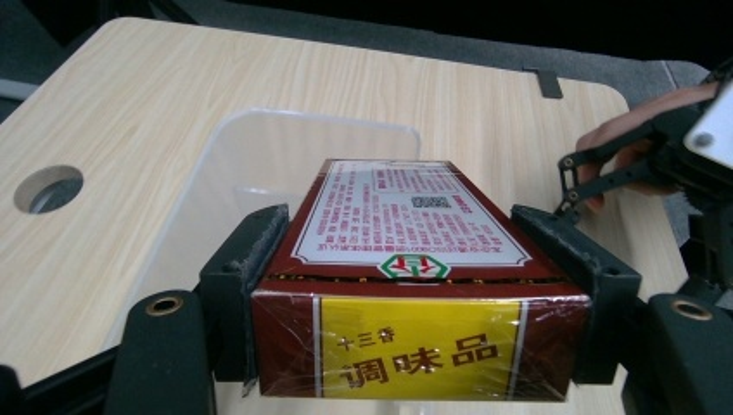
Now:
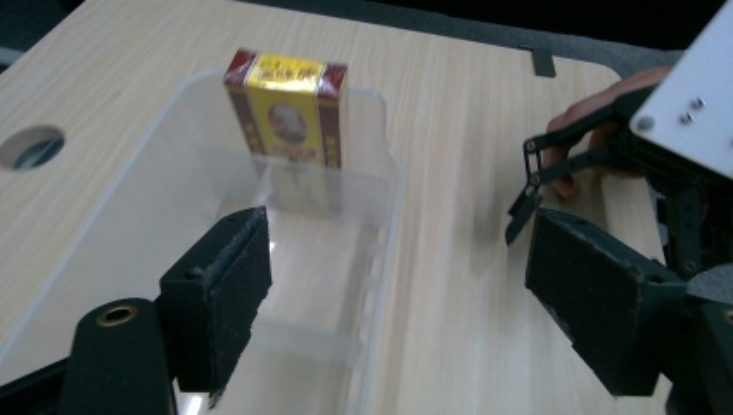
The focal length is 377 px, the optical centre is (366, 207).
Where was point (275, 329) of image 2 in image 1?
hidden
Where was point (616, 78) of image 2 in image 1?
[619, 97]
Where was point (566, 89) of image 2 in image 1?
[573, 109]
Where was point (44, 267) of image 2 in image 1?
[72, 315]
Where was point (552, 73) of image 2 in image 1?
[559, 94]
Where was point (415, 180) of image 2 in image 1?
hidden
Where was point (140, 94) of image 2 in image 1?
[156, 129]
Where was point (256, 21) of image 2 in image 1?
[266, 51]
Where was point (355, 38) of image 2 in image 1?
[365, 66]
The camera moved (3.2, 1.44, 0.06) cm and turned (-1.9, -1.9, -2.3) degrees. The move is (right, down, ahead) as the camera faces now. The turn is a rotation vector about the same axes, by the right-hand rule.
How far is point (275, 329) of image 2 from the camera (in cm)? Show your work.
Same point in image 1: hidden, so can't triangulate
Estimated depth ≈ 24.2 cm
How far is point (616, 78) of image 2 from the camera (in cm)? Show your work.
Same point in image 1: (619, 97)
Lens distortion: small
Corrected for the turn = (619, 97) rotated by (1.9, 1.9, 2.3) degrees = (645, 91)
Parallax in x = 645 − 616 = 29 px
Pixels from centre = 645 − 366 = 279 px
Depth = (focal length × move right − pixels from centre × move ahead) ÷ parallax = (377 × 3.2 − 279 × 0.06) ÷ 29 = (1206.4 − 16.74) ÷ 29 = 1189.66 ÷ 29 = 41.0 cm
